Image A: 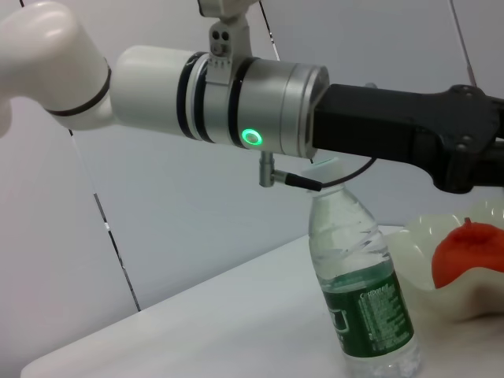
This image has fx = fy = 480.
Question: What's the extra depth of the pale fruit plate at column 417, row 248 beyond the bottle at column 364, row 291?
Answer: It's 7.8 inches farther away.

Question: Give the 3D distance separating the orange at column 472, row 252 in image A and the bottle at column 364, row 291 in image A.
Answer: It's about 5.3 inches.

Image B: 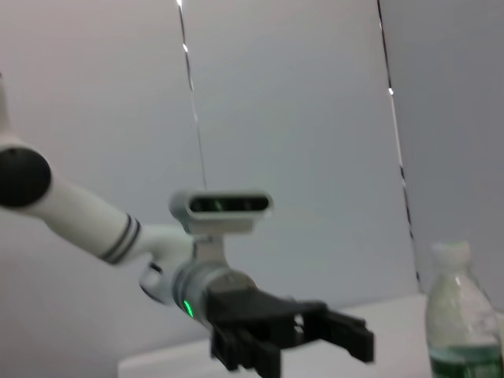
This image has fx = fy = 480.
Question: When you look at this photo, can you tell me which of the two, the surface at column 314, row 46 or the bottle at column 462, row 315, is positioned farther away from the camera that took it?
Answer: The surface at column 314, row 46, it's more distant.

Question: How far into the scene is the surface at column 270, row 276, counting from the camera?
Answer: That's 36.1 inches.

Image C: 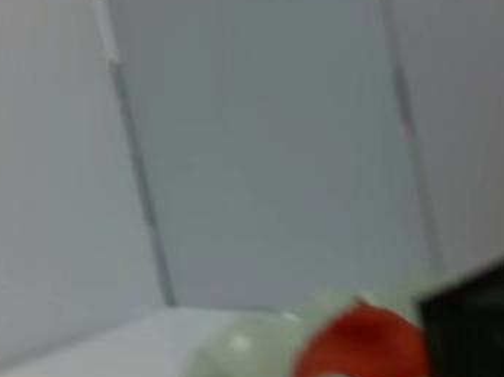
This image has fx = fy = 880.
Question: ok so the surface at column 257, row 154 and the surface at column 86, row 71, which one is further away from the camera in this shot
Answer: The surface at column 86, row 71 sits farther back.

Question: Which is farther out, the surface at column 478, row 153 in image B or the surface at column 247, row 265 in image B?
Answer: The surface at column 247, row 265 in image B is the farther one.

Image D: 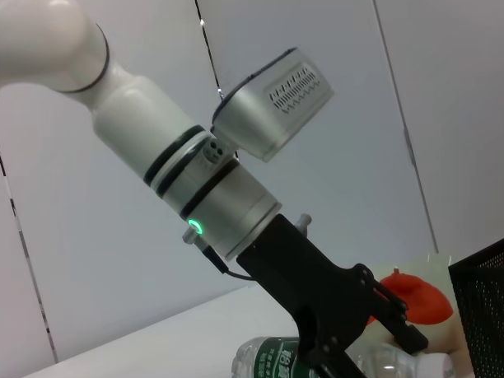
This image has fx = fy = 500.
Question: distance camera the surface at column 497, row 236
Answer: About 22.7 inches.

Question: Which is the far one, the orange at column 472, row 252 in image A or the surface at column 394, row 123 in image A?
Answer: The orange at column 472, row 252 in image A is further.

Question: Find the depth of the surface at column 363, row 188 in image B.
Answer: 37.6 inches from the camera.

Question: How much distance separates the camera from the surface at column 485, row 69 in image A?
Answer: That's 21.8 inches.

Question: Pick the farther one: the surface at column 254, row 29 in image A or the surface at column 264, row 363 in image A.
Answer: The surface at column 254, row 29 in image A is the farther one.

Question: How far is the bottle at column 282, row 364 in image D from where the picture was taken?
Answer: I'd say 15.3 inches.

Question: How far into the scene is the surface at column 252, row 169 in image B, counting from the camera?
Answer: The depth is 35.8 inches.

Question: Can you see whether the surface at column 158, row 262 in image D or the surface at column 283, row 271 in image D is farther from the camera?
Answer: My answer is the surface at column 158, row 262 in image D.

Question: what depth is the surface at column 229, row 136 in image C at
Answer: Estimated at 33.9 inches.

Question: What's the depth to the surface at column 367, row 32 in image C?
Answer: It's roughly 27.3 inches from the lens.

